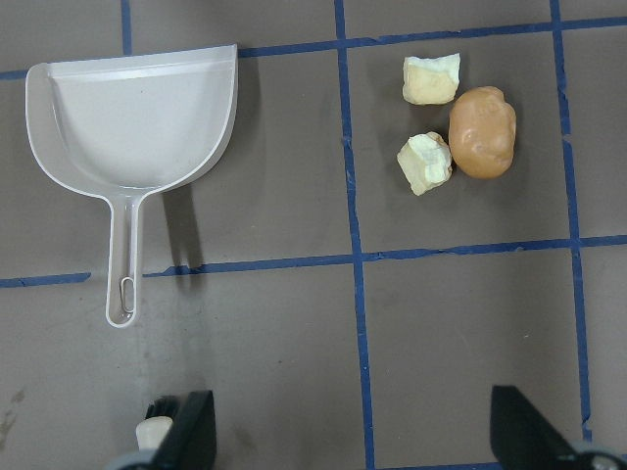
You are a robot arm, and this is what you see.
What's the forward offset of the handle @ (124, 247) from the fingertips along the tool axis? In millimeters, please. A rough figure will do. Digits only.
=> 303
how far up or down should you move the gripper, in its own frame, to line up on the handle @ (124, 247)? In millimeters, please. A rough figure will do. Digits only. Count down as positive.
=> -18
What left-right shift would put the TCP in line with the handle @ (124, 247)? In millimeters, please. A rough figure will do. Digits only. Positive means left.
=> +206
